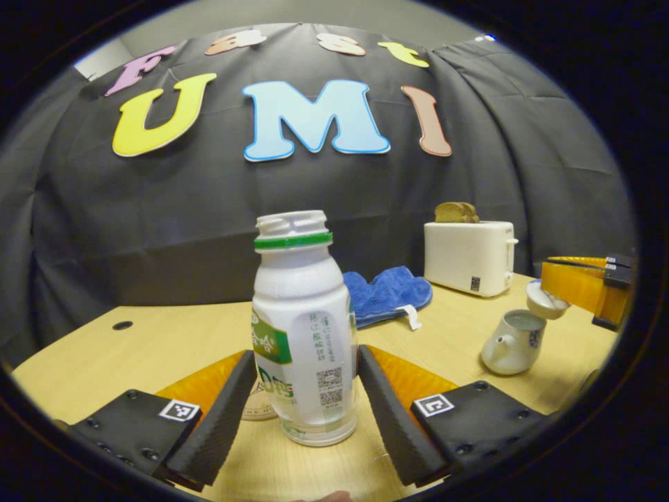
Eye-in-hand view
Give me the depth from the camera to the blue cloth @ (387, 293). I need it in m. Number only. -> 0.363
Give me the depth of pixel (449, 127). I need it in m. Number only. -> 0.572
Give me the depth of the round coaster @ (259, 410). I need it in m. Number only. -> 0.157
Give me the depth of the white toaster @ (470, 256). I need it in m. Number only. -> 0.393
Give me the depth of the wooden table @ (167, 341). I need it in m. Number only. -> 0.273
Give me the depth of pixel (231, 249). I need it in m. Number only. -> 0.438
